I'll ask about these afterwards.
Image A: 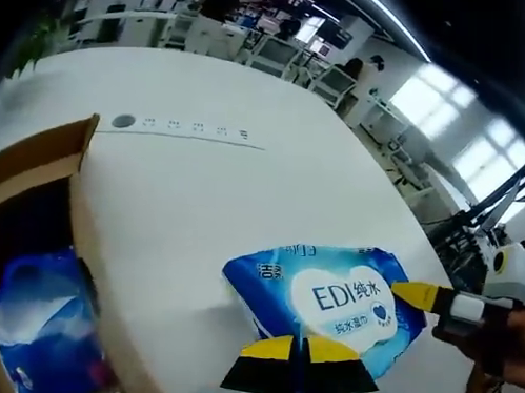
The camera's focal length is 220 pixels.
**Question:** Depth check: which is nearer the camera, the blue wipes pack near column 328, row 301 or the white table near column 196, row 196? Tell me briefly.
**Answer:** The blue wipes pack, by the look of it.

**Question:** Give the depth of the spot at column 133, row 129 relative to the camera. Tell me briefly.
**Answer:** Looks like 11.2 inches.

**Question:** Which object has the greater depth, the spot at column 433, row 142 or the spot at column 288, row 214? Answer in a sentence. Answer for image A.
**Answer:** The spot at column 433, row 142 is more distant.

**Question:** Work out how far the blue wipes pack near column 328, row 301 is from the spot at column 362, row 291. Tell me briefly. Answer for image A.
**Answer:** Roughly 1.7 inches.

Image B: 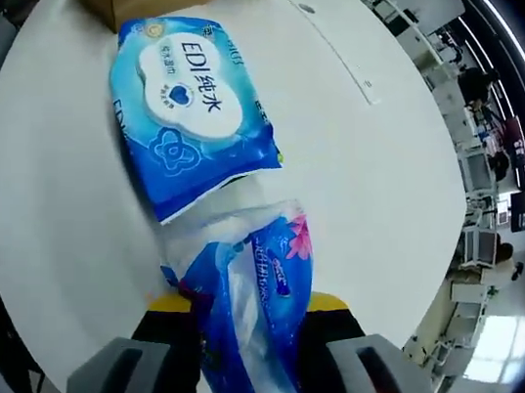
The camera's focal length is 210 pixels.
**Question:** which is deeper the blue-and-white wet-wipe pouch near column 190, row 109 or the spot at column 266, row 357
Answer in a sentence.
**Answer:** The blue-and-white wet-wipe pouch near column 190, row 109 lies farther out.

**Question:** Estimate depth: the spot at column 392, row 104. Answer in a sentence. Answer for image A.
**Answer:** Its depth is about 143.5 inches.

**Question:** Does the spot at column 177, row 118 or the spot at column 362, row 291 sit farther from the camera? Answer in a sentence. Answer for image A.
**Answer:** That would be the spot at column 177, row 118.

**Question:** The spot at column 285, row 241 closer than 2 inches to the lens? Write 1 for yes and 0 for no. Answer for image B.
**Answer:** 0

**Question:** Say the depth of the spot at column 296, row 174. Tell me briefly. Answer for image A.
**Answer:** Approximately 14.6 inches.

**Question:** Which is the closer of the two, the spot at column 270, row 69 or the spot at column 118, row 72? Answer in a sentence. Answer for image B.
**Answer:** The spot at column 118, row 72 is in front.

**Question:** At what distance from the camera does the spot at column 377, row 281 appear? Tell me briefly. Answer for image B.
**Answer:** 9.0 inches, roughly.

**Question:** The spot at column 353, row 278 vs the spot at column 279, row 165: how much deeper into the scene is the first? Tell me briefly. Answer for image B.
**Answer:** 2.4 inches, approximately.

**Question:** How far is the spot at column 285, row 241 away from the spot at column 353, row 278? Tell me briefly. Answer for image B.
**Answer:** Roughly 7.0 inches in a straight line.

